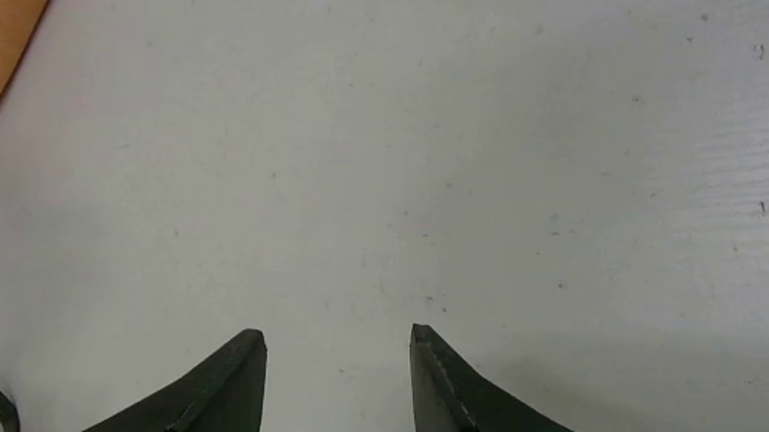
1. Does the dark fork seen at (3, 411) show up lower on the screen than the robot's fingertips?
yes
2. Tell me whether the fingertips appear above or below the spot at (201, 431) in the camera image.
above
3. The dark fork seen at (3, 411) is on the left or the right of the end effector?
left
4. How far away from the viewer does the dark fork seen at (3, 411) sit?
roughly 45 centimeters
